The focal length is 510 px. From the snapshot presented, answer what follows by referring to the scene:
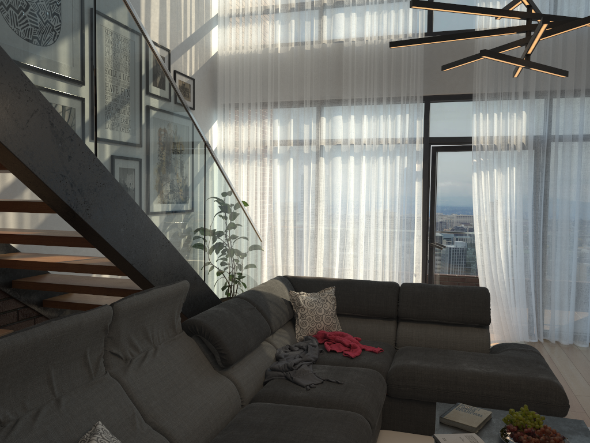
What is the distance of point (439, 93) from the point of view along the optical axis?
534cm

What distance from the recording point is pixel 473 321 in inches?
142

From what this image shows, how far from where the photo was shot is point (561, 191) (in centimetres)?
496

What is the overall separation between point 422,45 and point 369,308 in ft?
9.57

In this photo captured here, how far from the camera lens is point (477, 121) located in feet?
16.6

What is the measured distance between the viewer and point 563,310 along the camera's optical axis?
4.93 m

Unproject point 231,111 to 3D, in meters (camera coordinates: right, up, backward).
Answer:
(-0.72, 1.25, -5.82)

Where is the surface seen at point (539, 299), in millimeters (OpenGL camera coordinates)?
(2384, -755, -4981)

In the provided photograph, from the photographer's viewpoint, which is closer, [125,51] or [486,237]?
[125,51]

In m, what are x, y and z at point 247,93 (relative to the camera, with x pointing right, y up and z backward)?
(-0.54, 1.44, -5.75)

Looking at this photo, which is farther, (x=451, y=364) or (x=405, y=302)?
(x=405, y=302)

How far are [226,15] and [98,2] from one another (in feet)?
12.4

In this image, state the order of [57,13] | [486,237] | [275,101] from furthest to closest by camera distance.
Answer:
[275,101] → [486,237] → [57,13]

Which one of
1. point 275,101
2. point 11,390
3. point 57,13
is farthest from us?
point 275,101

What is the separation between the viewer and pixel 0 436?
1561mm

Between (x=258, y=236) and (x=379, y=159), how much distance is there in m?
1.95

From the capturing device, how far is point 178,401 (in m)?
2.26

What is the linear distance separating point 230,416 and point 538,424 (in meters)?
1.41

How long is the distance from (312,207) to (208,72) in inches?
76.1

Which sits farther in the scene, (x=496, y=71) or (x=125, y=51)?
(x=496, y=71)

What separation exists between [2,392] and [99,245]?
0.81m

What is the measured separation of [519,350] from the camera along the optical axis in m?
3.47

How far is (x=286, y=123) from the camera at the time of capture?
565 cm
